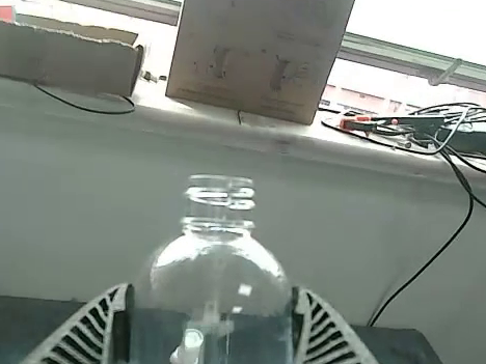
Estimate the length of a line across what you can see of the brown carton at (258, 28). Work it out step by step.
Actual size: about 17.3 cm
Edges: (182, 13), (340, 45)
Size in pixels = sqrt((340 - 182)^2 + (45 - 13)^2) = 161 px
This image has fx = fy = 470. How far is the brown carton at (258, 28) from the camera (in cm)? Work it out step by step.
Depth = focal length * actual size / size in pixels = 470 * 17.3 / 161 = 50.5 cm
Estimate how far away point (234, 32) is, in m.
0.50
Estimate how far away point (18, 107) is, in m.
0.46
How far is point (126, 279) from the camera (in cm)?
59.3
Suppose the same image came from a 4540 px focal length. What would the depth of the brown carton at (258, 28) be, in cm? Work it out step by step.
Depth = focal length * actual size / size in pixels = 4540 * 17.3 / 161 = 487.8 cm
